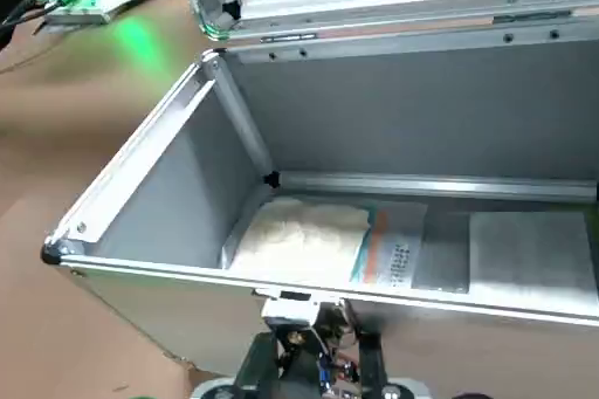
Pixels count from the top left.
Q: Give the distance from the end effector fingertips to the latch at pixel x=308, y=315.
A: Approximately 25 mm
